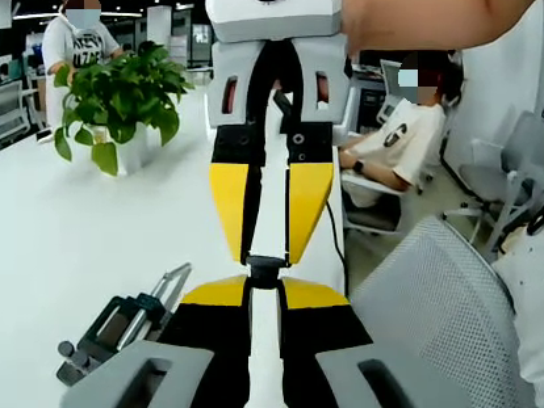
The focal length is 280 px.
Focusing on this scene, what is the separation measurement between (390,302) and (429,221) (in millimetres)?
100

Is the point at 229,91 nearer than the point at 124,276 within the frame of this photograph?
Yes

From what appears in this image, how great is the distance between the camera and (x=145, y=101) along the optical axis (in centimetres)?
51.8

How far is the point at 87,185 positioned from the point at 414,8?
694mm

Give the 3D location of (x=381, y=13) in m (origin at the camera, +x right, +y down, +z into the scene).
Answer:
(0.102, -0.165, 0.193)

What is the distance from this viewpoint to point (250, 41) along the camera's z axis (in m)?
0.150

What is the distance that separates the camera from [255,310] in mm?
340

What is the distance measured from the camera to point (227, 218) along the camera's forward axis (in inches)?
5.22

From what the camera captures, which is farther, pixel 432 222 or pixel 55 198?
pixel 55 198

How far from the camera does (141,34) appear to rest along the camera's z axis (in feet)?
15.100

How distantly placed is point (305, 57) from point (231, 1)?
2.08 inches

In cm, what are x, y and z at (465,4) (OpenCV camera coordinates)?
(20.2, -18.8, 17.4)

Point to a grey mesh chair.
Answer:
[447, 315]

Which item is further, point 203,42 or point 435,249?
point 203,42

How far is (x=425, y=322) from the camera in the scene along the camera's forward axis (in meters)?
0.230

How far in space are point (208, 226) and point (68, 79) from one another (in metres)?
0.475

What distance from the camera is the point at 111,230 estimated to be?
44.0 cm

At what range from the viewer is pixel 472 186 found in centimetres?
150.1
